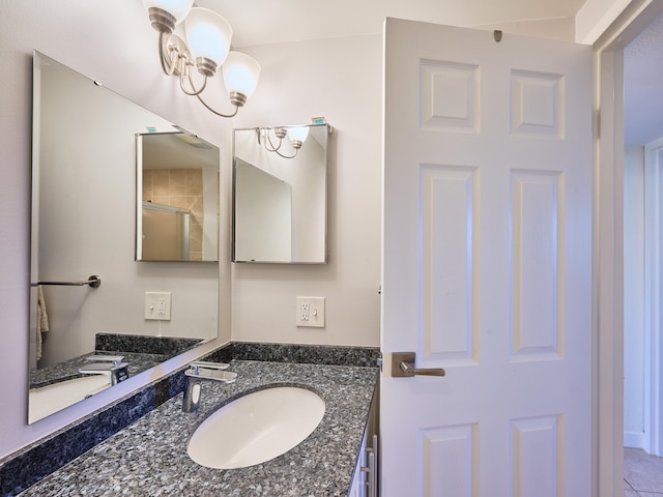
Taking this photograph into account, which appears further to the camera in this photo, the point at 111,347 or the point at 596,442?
the point at 596,442

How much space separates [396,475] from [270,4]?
174cm

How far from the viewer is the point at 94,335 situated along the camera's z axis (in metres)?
0.79

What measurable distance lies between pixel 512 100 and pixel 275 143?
93 cm

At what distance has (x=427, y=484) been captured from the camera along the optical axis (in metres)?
0.98

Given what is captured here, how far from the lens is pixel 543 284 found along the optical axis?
1.02 m

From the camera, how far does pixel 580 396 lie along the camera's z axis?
103 centimetres

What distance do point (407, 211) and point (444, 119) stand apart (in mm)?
335

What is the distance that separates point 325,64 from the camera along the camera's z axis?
134cm

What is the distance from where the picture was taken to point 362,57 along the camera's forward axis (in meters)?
1.32

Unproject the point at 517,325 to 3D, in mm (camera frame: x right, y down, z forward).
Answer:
(628, 261, 1015)

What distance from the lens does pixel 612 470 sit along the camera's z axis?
3.41 ft

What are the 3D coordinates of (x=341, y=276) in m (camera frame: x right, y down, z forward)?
(0.04, 0.13, 1.34)

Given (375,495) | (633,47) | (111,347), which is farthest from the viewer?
(633,47)

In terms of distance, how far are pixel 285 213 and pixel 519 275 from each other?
938 millimetres

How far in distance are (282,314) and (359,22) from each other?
51.0 inches

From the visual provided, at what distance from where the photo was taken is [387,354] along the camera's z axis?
0.96 m

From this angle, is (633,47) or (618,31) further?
(633,47)

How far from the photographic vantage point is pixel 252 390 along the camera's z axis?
1.08 m

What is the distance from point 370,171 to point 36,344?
1.18 m

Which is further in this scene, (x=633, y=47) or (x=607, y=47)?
(x=633, y=47)

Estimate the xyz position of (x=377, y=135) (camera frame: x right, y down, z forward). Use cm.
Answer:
(20, -49, 131)

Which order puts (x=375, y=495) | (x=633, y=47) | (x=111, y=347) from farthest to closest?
1. (x=633, y=47)
2. (x=375, y=495)
3. (x=111, y=347)
